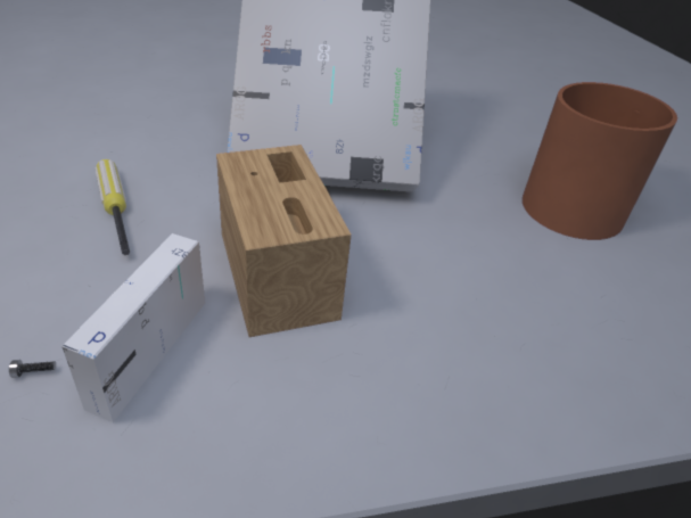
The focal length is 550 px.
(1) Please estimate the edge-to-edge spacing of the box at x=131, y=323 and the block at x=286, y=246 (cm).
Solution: 2 cm
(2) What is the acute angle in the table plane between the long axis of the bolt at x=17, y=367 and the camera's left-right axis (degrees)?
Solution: 11°
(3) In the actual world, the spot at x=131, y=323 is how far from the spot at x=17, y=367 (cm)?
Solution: 8 cm
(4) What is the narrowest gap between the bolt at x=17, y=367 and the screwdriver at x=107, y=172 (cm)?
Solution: 9 cm
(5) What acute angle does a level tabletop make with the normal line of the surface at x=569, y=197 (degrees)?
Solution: 0°
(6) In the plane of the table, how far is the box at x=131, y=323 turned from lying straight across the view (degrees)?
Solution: 71°
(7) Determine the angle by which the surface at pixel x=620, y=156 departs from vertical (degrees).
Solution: 0°
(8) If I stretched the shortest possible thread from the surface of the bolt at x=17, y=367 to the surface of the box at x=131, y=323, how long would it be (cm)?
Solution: 3 cm
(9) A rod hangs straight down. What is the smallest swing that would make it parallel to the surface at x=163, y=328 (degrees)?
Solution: 0°
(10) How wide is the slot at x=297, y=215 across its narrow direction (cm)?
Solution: 1 cm
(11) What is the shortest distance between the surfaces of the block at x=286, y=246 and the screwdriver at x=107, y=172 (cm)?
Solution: 6 cm
